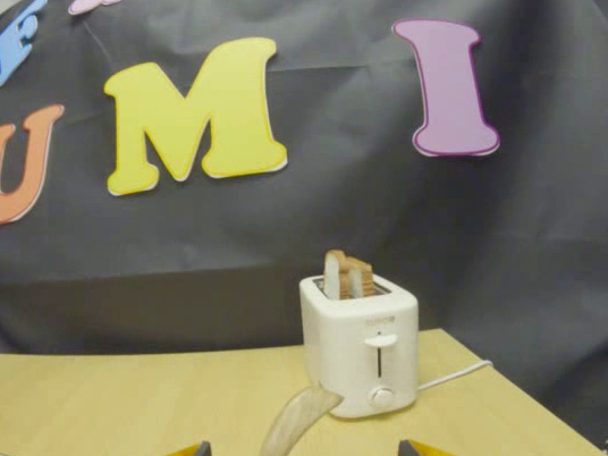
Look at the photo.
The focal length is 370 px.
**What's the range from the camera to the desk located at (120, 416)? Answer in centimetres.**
~42.2 centimetres

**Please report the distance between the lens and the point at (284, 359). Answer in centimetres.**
~62.6 centimetres

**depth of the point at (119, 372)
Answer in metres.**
~0.585 metres

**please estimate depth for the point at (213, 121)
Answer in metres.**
~0.650 metres

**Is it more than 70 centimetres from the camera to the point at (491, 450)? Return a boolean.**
false

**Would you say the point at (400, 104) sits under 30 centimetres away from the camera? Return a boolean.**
false

